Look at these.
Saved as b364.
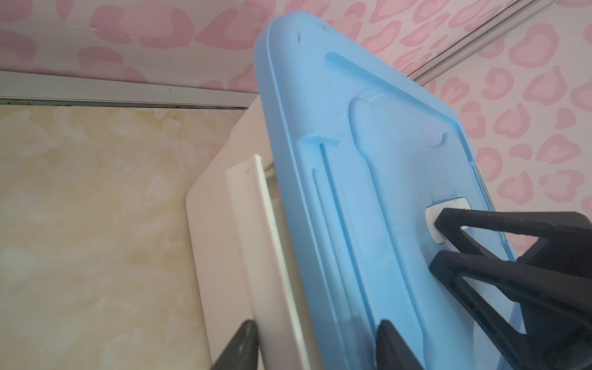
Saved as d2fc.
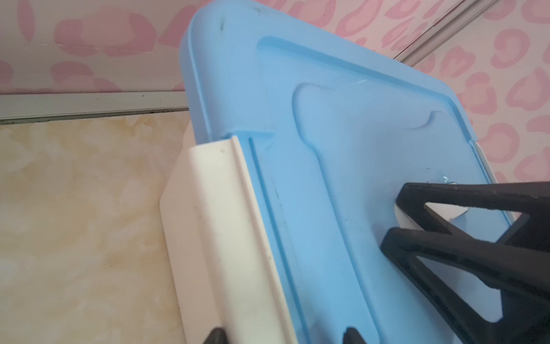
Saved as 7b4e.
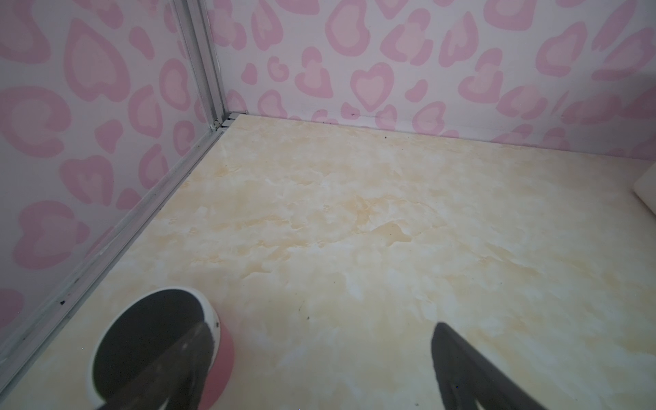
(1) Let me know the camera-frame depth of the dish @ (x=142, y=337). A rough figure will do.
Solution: Approximately 125 mm.
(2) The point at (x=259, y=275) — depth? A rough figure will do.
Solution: 214 mm, roughly.
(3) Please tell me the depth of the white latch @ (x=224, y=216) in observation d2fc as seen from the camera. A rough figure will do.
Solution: Looks like 91 mm.
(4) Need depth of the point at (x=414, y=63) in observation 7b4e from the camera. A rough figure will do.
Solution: The depth is 371 mm.
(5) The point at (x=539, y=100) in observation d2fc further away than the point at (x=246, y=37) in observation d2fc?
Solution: Yep
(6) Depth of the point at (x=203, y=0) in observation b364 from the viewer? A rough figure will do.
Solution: About 225 mm from the camera.
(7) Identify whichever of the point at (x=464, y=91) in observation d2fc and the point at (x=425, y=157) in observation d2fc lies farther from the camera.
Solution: The point at (x=464, y=91) in observation d2fc sits farther back.
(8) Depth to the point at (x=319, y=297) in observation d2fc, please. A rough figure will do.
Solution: Its depth is about 100 mm.
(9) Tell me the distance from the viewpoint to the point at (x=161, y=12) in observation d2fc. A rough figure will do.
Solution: The point at (x=161, y=12) in observation d2fc sits about 242 mm away.
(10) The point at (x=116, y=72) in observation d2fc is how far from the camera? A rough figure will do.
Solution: Depth: 276 mm.
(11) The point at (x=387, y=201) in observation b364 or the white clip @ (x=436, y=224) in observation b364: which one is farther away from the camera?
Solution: Probably the white clip @ (x=436, y=224) in observation b364.
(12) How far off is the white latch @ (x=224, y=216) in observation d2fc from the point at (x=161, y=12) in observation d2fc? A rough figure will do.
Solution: The distance is about 221 mm.
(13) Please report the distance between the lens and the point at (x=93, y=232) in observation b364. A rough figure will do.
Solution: I'd estimate 202 mm.
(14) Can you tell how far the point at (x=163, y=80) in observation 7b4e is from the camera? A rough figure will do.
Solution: Approximately 342 mm.
